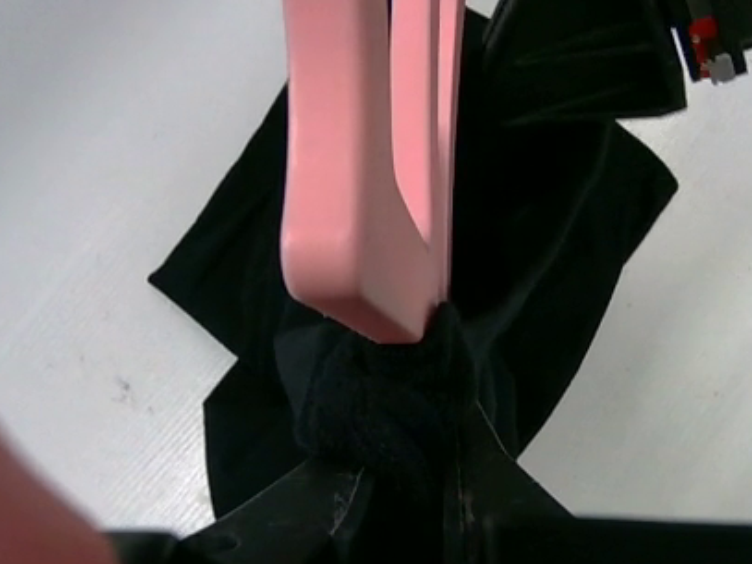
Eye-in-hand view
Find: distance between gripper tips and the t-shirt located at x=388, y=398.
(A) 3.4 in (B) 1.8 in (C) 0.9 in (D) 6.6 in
(B) 1.8 in
